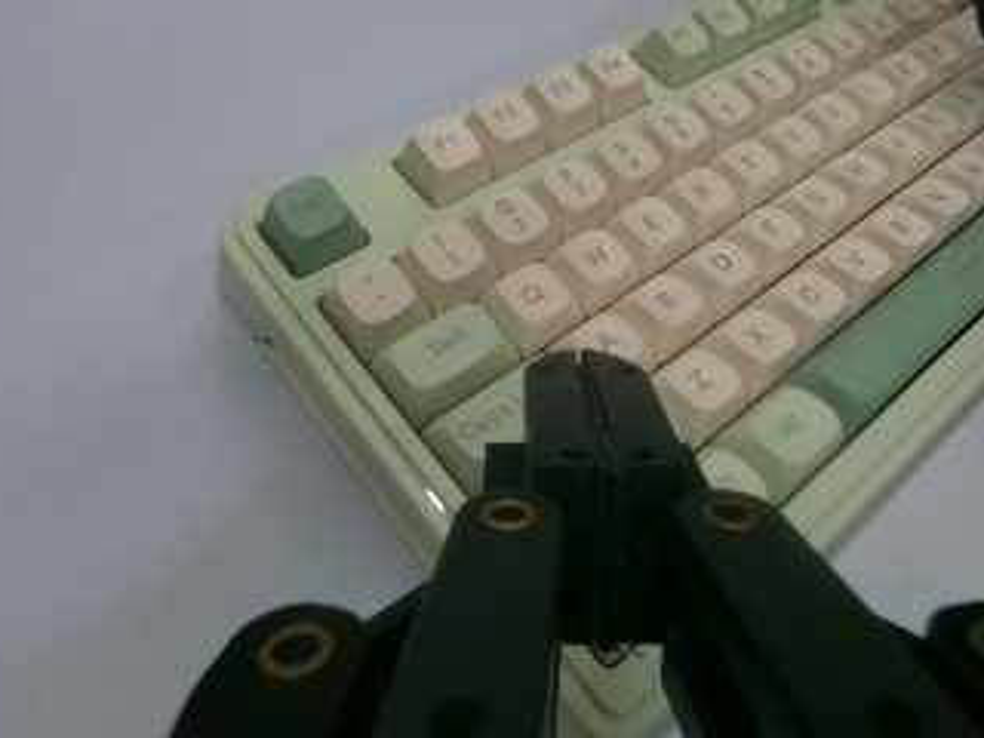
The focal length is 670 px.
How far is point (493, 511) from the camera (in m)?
0.07
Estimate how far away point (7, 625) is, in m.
0.13
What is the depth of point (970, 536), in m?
0.15
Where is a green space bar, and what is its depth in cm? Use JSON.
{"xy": [884, 345], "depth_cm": 14.8}
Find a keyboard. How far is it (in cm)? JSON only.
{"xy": [794, 198], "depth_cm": 17.0}
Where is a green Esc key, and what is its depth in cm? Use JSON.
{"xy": [309, 226], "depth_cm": 14.6}
